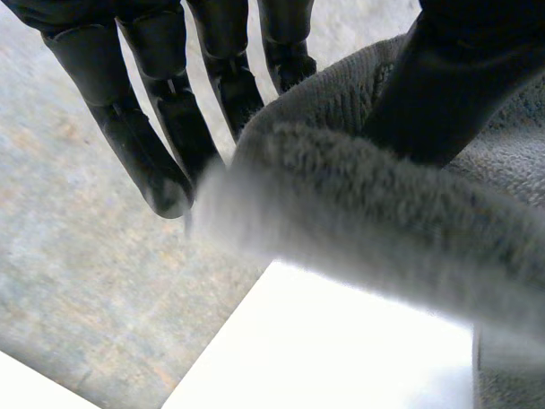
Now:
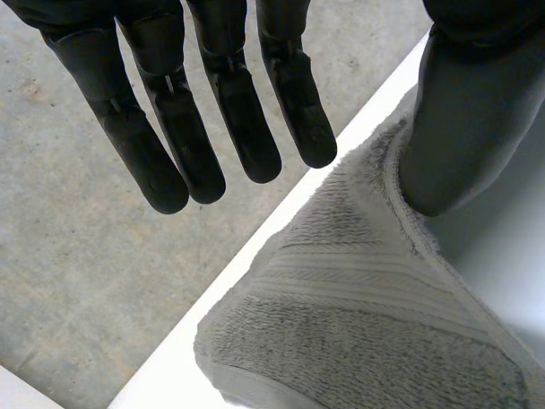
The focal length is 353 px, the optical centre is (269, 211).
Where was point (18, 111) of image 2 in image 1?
[55, 151]
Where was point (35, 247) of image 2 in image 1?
[82, 278]
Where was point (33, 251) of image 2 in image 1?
[80, 282]
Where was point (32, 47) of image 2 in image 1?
[63, 87]
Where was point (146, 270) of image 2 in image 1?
[183, 292]
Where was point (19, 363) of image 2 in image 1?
[77, 382]
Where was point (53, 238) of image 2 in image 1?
[97, 269]
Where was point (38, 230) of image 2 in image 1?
[83, 263]
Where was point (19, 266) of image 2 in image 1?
[69, 297]
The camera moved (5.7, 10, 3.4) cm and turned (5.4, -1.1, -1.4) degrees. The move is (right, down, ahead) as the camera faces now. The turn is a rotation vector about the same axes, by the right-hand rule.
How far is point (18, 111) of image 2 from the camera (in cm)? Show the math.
Match in image 1: (55, 151)
Lens distortion: small
With the camera's turn undone = (55, 151) rotated by (-5.4, 1.1, 1.4) degrees = (68, 180)
Parallax in y = 180 - 111 = 69 px
Pixels from centre = 180 - 211 = -31 px
Depth = (focal length · move down - pixels from centre · move ahead) / parallax = (353 · 10 - (-31) · 3.4) / 69 = (3530 - (-105.4)) / 69 = 3635.4 / 69 = 52.7 cm
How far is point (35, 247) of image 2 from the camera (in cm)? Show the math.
Match in image 1: (82, 278)
Lens distortion: small
With the camera's turn undone = (82, 278) rotated by (-5.4, 1.1, 1.4) degrees = (85, 308)
Parallax in y = 308 - 247 = 61 px
Pixels from centre = 308 - 211 = 97 px
Depth = (focal length · move down - pixels from centre · move ahead) / parallax = (353 · 10 - 97 · 3.4) / 61 = (3530 - 329.8) / 61 = 3200.2 / 61 = 52.5 cm
